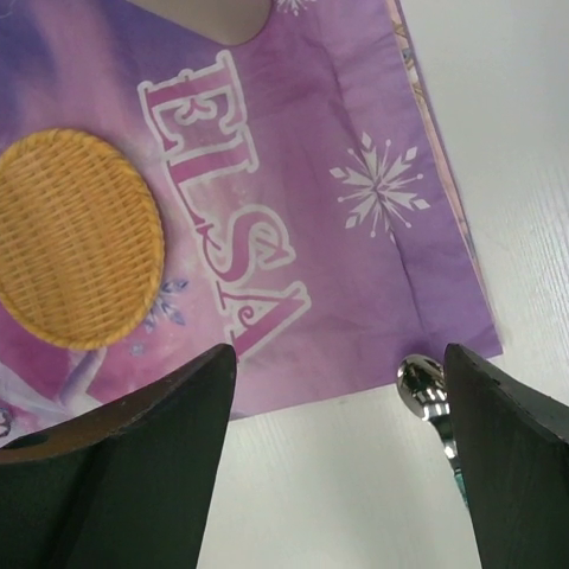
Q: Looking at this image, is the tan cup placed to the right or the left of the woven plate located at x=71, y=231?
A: Right.
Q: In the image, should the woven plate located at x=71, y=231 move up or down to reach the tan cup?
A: Up.
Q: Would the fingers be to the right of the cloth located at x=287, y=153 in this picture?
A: Yes.
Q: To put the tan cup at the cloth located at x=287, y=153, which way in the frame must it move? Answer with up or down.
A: Down.
